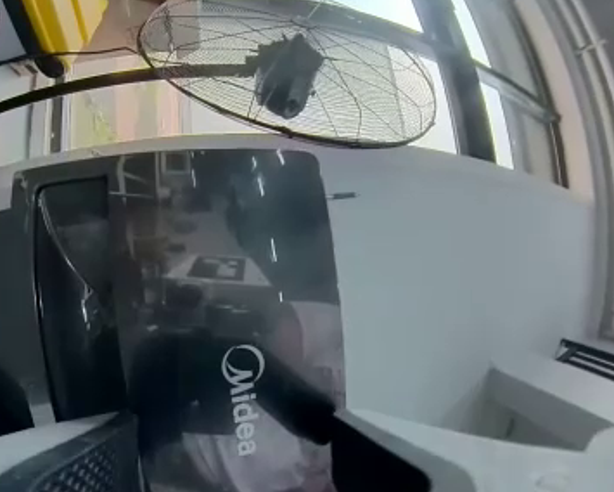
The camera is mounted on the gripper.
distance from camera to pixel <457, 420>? 1.33 metres
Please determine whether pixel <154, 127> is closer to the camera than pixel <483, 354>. yes
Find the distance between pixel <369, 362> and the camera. 1.08 metres
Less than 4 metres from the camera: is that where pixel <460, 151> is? yes
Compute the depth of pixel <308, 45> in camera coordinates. 0.63 metres
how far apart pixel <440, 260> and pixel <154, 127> 1.48 metres
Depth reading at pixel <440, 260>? 1.22 metres
